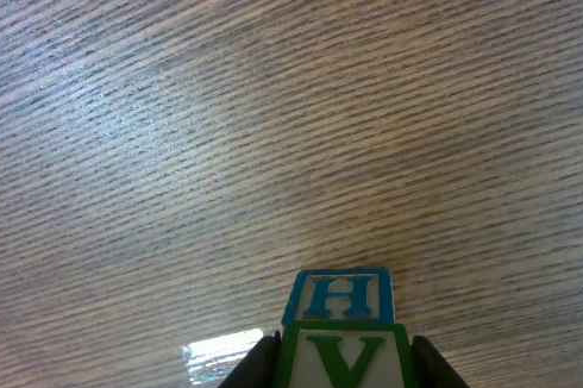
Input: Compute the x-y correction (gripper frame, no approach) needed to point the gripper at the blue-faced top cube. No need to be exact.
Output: 2 millimeters left / 5 millimeters up
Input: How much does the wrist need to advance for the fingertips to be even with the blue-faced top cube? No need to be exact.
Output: 18 millimeters
